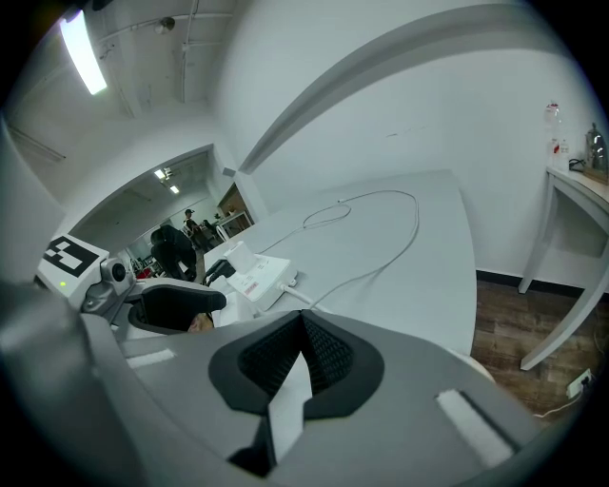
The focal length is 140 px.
* **est. distance pixel <341, 183> to the white power strip located at <258, 279> (cm):** 113
* **pixel <300, 121> depth (from camera) (cm):** 107
* **pixel <257, 167> / pixel <436, 218> distance (cm):** 242
* **Euclidean pixel <310, 261>–pixel <300, 121> (cm):** 137
